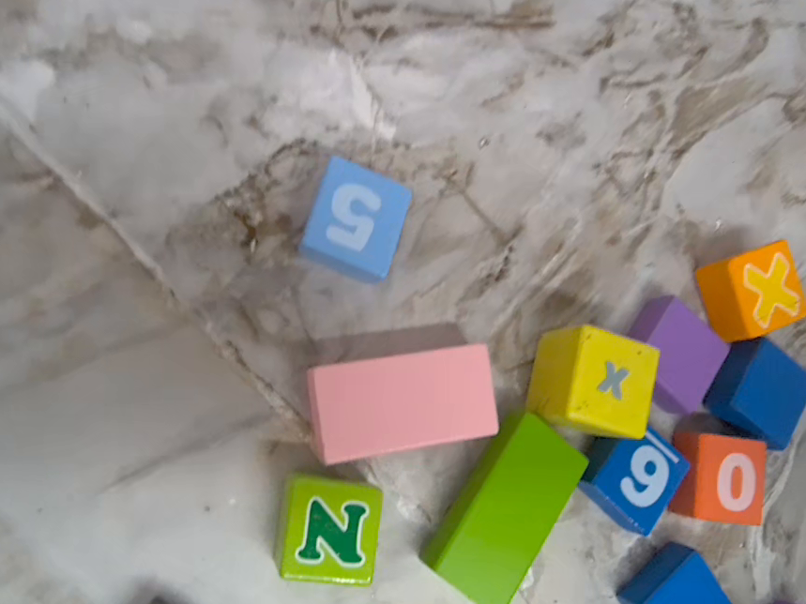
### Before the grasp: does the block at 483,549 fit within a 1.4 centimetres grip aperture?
No

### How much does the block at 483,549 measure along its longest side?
Approx. 5.9 centimetres

